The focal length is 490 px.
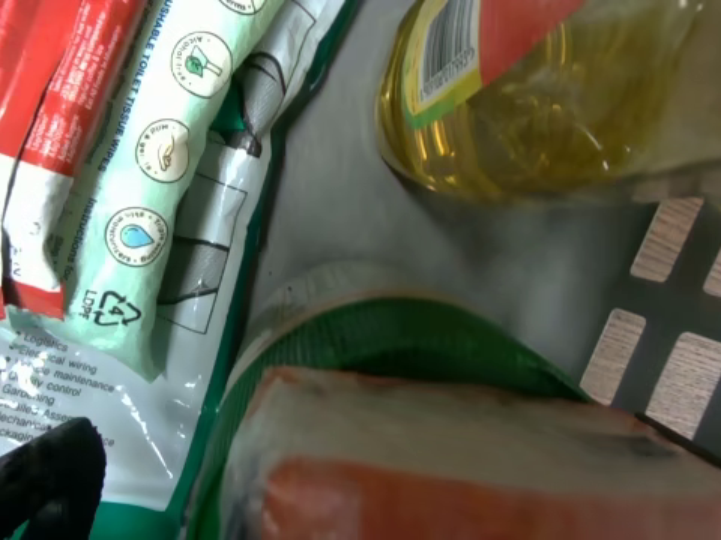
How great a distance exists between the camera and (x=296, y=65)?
0.118 meters

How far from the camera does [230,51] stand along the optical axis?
0.099 metres

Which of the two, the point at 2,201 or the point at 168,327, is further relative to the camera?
the point at 168,327

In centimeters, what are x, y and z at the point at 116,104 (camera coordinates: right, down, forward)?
(-4.8, -3.2, 9.4)

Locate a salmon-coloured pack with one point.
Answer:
[478, 465]

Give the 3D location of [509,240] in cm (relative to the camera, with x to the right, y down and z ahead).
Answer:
(4.6, -0.9, 15.0)

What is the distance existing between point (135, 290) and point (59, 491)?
0.131ft

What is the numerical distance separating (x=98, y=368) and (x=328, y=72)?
0.101m

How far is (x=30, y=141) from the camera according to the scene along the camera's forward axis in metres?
0.084

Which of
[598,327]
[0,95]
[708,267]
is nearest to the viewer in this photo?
[0,95]

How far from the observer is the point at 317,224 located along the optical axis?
14.1 centimetres

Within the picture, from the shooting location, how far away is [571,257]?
0.499ft

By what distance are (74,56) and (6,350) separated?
80 mm

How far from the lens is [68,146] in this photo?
0.086 meters

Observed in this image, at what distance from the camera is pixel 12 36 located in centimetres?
8.2

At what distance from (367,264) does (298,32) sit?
0.065 m

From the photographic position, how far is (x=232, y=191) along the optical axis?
0.384 feet

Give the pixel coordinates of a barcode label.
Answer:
(448, 54)

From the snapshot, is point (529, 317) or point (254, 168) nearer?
point (254, 168)
